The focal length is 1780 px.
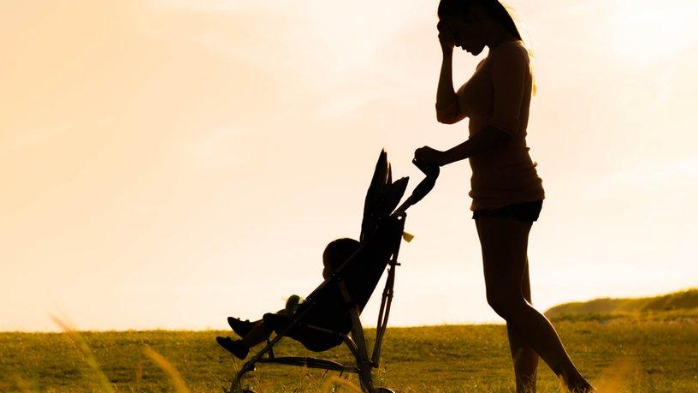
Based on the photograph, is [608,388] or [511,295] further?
[511,295]

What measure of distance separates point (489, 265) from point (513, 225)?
0.27m

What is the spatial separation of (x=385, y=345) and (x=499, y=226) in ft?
57.6

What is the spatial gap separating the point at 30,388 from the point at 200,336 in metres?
8.48

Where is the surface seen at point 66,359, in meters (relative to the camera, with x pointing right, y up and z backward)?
(-3.84, -2.21, -24.21)

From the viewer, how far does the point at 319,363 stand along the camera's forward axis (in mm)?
9555

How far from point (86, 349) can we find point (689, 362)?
2308cm

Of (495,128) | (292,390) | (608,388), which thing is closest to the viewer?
(608,388)

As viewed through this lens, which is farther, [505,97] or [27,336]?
[27,336]

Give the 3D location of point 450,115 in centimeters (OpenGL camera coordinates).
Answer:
(56, 45, -990)

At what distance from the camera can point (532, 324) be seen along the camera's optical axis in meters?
9.14

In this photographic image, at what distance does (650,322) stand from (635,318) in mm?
1377

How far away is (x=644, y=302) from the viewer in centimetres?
5303

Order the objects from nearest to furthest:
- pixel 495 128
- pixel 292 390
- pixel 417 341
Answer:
pixel 495 128
pixel 292 390
pixel 417 341

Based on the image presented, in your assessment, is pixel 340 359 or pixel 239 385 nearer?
pixel 239 385

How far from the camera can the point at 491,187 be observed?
918 cm

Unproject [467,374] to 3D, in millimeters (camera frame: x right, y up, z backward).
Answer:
(1494, -2243, -22507)

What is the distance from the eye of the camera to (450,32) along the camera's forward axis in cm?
948

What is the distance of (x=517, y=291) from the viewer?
30.3 ft

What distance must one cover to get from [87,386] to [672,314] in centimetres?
1988

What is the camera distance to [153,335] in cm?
2909

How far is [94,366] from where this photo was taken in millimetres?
3924

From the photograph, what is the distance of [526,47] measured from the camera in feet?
31.3
